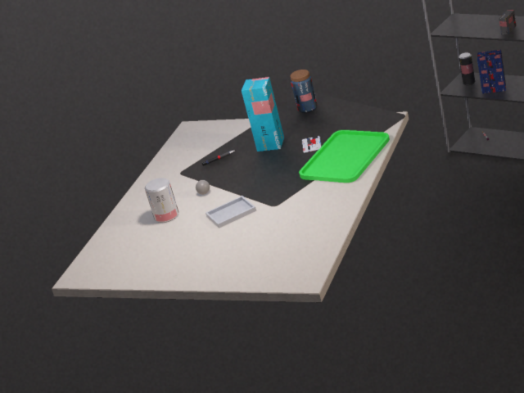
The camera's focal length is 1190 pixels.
Looking at this photo, what's the depth of the surface at x=246, y=106? Tell me briefly. -> Looks like 11.7 feet.
I wonder if the can at pixel x=161, y=200 is further away from the camera than the surface at x=475, y=241. (Y/N) -> N.
Tell me the distance from the camera to the tray at pixel x=345, y=156. Tell me briefly. -> Roughly 11.4 feet.
is the surface at x=259, y=113 nearer to camera compared to the surface at x=110, y=191
(Y/N) -> Y.
camera to the card at pixel x=311, y=144 distance pls
Tell me briefly. -> 11.8 feet from the camera.
depth from camera for the surface at x=265, y=130
Answer in a sentence. -> It's 11.8 feet away.
